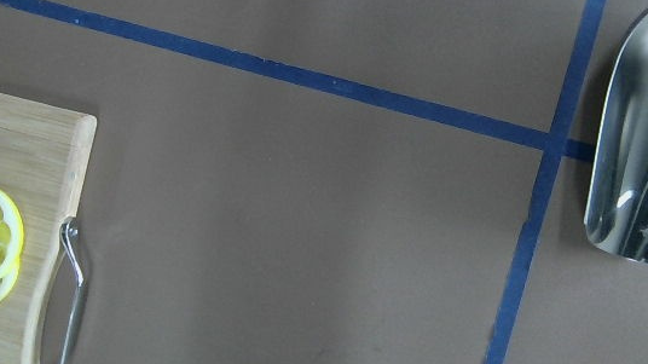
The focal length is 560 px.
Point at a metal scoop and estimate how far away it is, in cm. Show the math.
Location: (636, 203)
Edges: (635, 23), (635, 260)
Span in the image = 260 - 23 = 237 px
Actual span ≈ 12.3 cm
Distance = focal length · actual span / span in the image = 560 · 12.3 / 237 = 29.1 cm
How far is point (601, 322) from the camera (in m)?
0.305
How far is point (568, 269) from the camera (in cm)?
30.8
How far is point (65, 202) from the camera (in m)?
0.326
